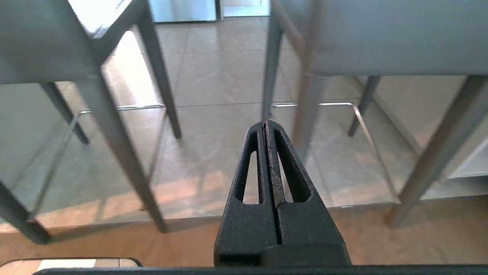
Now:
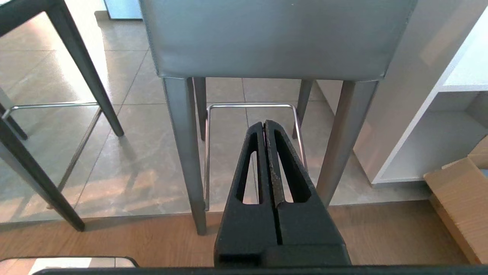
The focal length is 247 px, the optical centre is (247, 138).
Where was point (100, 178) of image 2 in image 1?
[169, 180]
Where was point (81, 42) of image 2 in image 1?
[158, 45]
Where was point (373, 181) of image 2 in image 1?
[450, 176]
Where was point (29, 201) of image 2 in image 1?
[106, 204]
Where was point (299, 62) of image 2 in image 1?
[447, 59]
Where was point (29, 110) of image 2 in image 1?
[82, 114]
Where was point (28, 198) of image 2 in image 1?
[104, 200]
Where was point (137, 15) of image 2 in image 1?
[166, 18]
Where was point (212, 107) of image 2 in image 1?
[273, 106]
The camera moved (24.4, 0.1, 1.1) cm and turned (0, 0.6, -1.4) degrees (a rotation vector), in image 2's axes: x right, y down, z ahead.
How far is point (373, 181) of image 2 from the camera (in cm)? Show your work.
Match in image 1: (450, 176)
Lens distortion: small
With the camera's turn undone = (450, 176) rotated by (0, -0.6, 1.4) degrees = (445, 181)
Parallax in x = 445 - 373 = 72 px
Pixels from centre = 445 - 247 = 198 px
Depth = (focal length * move right - pixels from centre * move ahead) / parallax = (247 * 24.4 - 198 * 1.1) / 72 = (6026.8 - 217.8) / 72 = 5809 / 72 = 80.7 cm
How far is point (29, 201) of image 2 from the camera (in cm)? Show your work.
Match in image 1: (106, 204)
Lens distortion: too large to triangulate
Depth by eye ~ 82.8 cm
